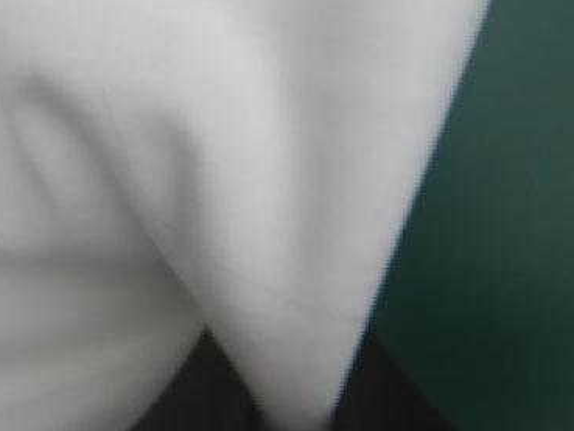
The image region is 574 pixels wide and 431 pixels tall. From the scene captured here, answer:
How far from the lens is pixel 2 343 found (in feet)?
0.47

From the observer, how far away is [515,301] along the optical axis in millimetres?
142

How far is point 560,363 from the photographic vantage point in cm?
14.2

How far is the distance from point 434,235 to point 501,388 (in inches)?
1.17

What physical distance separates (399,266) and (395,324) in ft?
0.04

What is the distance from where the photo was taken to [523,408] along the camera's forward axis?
0.14 m

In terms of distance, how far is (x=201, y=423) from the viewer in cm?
8.4

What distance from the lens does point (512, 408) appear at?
0.14 metres

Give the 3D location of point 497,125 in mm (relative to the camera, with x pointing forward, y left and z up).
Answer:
(140, -38, 17)

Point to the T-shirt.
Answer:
(14,122)

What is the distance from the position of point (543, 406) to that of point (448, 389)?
0.02m

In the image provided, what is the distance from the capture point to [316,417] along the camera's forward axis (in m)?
0.10

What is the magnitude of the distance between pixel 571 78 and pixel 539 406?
0.06 m

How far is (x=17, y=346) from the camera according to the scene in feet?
0.47

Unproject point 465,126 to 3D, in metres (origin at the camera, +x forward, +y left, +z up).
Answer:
(0.141, -0.033, 0.016)
